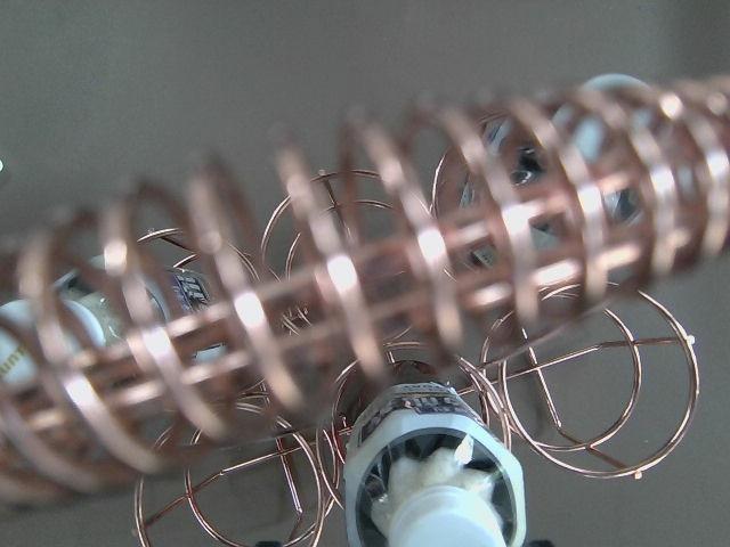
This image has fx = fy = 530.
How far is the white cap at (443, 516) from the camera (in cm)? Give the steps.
True span ≈ 2.9 cm
Edge pixels: (394, 516), (496, 516)
Span in pixels = 496 - 394 = 102 px
Distance from the camera = focal length · true span / span in pixels = 530 · 2.9 / 102 = 15.1 cm
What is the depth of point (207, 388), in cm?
18.0
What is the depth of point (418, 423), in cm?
18.5
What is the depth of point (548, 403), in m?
0.343
